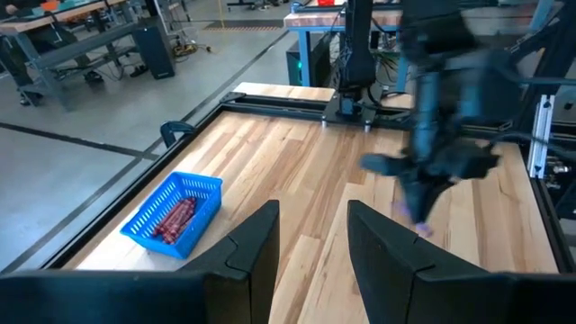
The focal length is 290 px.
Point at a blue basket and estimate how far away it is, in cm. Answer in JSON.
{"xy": [183, 185], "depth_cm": 56.8}
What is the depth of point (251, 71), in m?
3.367
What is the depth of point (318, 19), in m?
1.625
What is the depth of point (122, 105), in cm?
303.6
